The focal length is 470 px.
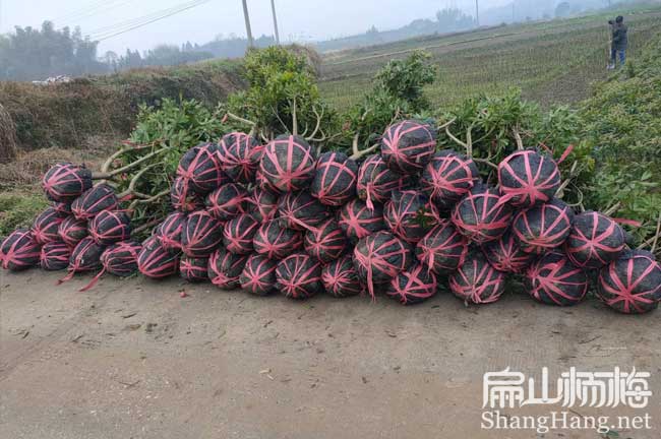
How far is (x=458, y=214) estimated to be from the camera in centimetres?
318

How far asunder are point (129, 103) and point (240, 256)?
1283 cm

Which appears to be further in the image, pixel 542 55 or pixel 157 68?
pixel 542 55

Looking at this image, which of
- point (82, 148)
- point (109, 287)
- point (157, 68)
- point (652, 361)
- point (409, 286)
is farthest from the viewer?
point (157, 68)

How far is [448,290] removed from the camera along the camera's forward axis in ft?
11.9

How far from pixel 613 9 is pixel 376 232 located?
87702 millimetres

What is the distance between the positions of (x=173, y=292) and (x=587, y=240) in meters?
3.32

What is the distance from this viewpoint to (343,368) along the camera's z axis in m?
2.97

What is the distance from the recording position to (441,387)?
106 inches

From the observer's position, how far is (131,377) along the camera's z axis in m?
3.13

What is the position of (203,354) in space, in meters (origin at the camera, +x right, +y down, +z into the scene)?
(-0.88, 0.94, 3.29)

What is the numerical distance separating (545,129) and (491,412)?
236cm

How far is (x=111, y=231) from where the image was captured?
4.49 m

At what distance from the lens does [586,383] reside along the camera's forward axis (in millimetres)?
2576

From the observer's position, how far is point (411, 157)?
127 inches

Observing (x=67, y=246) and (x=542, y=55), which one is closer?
(x=67, y=246)

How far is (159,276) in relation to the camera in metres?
4.34

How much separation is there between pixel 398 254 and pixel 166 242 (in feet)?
6.78

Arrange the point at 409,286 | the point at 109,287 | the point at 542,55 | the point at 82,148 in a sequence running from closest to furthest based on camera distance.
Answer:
the point at 409,286 → the point at 109,287 → the point at 82,148 → the point at 542,55

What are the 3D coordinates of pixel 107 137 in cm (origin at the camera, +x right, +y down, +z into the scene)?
(-630, -231, 1330)

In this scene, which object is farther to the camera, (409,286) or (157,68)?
(157,68)

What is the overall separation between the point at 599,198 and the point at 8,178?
9436mm

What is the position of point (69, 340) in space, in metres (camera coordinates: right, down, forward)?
(-2.03, 0.94, 3.66)
